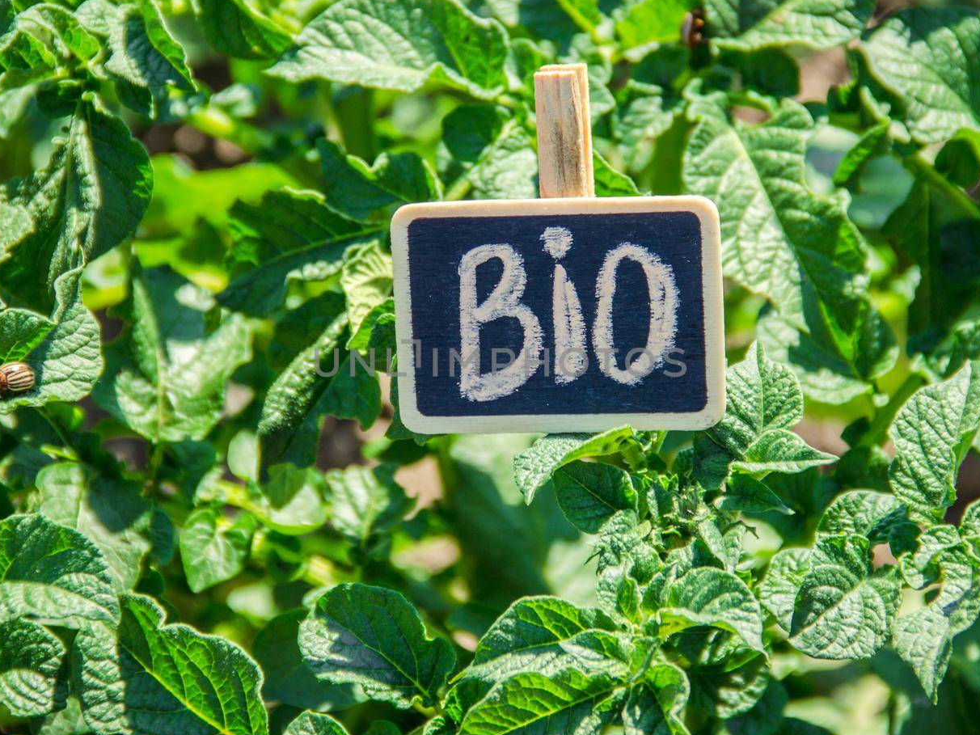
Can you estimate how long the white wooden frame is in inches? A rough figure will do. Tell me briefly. Tip to tip, the white wooden frame measures about 3 inches.
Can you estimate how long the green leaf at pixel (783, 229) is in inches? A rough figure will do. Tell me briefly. Tip to tip, the green leaf at pixel (783, 229) measures about 3 inches.
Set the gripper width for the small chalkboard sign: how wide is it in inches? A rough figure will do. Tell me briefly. The span of the small chalkboard sign from edge to edge is 3 inches.
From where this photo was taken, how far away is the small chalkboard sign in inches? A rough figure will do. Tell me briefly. The small chalkboard sign sits 14 inches from the camera.
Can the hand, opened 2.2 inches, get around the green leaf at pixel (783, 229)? yes
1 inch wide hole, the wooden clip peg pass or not yes
